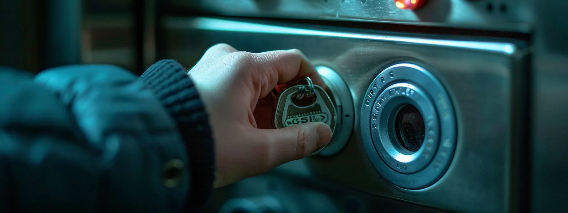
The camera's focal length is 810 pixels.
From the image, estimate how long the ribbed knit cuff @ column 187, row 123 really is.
3.9 inches
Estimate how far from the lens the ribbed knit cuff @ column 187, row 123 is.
21.9 inches
